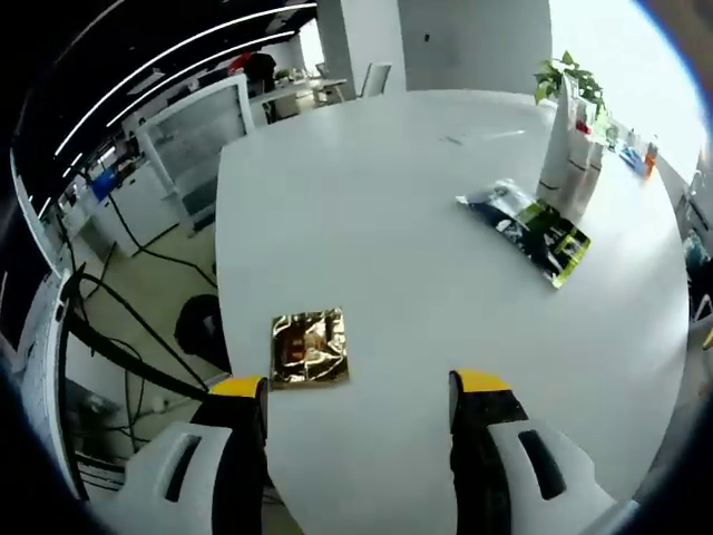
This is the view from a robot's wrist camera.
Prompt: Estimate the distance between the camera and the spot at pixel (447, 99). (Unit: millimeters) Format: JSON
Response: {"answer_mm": 676}

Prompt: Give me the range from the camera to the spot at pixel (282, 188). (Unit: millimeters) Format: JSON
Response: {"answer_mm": 334}

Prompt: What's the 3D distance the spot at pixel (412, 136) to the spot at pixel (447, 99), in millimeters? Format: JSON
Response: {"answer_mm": 497}

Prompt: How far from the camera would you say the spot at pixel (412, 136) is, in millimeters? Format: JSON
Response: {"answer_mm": 414}

